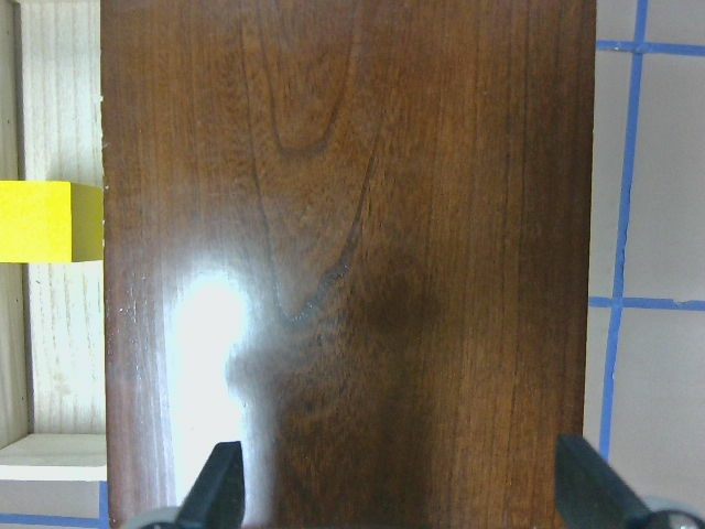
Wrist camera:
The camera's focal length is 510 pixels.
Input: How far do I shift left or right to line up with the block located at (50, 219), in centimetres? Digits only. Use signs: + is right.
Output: -19.9
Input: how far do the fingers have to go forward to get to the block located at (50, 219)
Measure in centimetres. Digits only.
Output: 15.8
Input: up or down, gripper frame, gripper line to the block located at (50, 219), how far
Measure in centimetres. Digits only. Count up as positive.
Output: 7.0
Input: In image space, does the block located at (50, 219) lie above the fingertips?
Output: yes
